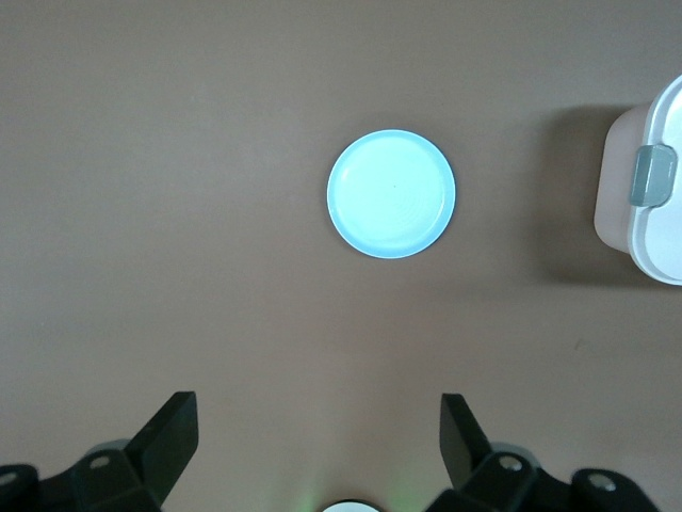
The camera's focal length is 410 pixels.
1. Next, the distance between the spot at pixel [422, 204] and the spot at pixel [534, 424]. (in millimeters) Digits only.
405
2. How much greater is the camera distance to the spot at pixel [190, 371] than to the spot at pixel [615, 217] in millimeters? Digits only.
165
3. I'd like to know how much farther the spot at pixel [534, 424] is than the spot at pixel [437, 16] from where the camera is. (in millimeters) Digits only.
102
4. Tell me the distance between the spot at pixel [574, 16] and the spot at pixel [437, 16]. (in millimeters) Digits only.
185
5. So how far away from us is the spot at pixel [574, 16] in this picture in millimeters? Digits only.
556
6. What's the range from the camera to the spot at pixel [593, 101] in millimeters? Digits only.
574
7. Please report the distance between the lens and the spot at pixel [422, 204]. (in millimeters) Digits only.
609
